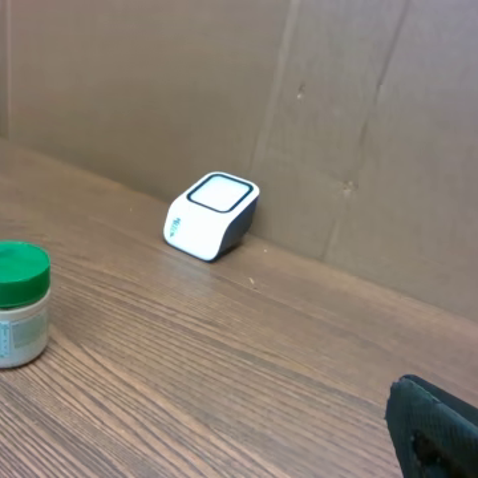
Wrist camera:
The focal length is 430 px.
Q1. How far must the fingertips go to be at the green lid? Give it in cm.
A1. around 27.2 cm

